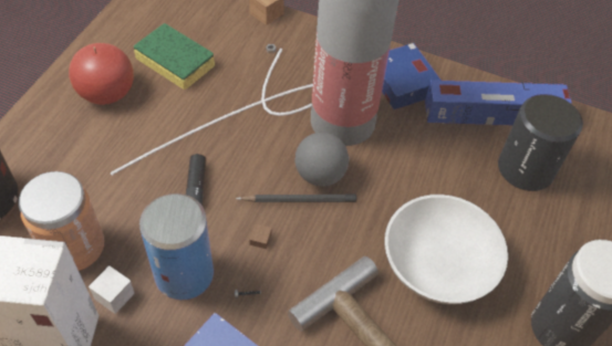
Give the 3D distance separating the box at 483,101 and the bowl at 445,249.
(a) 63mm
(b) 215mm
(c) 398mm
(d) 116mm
b
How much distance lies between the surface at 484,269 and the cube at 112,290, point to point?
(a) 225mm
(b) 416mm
b
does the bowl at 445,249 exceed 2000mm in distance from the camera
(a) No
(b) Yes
a
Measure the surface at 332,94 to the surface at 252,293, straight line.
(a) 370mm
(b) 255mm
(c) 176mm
b
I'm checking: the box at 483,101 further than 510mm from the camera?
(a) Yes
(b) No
a
